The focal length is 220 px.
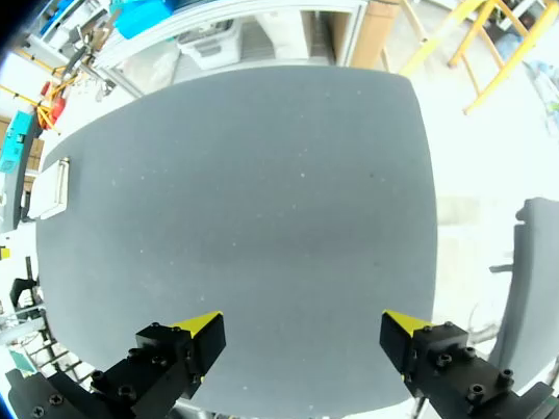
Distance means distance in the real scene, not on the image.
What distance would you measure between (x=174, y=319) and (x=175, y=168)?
10.54 inches

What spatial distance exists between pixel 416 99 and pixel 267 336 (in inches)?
19.98

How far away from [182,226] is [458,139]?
143.3 cm

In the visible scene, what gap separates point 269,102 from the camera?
1.157 feet

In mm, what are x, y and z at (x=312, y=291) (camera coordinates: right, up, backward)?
(49, -123, -311)

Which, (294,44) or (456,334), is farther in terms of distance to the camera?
(294,44)

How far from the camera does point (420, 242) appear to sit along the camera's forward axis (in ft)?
0.987

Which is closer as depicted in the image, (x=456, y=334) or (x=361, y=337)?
(x=456, y=334)

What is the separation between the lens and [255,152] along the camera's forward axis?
34.4cm

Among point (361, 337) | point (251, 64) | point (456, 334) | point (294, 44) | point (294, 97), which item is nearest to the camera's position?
point (456, 334)

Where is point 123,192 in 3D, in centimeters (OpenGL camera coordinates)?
(-31.9, 4.3, -36.8)

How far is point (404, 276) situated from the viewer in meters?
0.298

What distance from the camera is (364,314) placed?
11.73 inches

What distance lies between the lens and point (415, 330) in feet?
0.224

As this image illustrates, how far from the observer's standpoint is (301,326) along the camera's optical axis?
0.307 meters

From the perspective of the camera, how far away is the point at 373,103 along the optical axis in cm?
33.4

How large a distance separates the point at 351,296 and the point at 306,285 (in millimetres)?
72

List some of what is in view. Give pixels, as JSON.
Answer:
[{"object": "bag", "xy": [51, 189]}]
